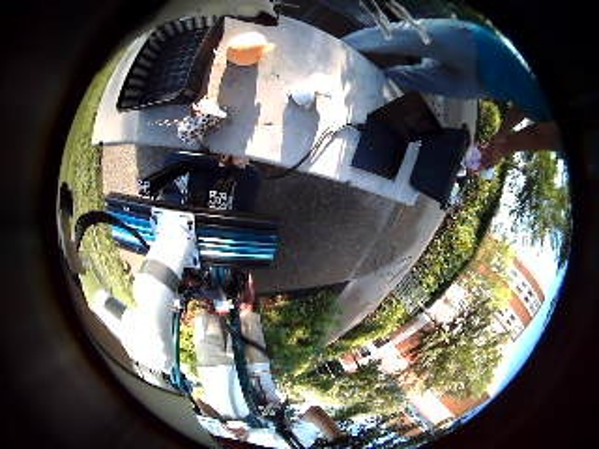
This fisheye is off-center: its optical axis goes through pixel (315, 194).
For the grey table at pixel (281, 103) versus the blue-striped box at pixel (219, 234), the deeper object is the grey table.
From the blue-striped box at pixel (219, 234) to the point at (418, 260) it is 466.7 cm.
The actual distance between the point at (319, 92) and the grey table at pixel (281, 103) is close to 14.6 cm.
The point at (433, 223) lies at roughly 265.9 cm from the camera.
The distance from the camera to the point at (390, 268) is 260.1 cm.
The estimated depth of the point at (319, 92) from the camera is 42.5 cm.
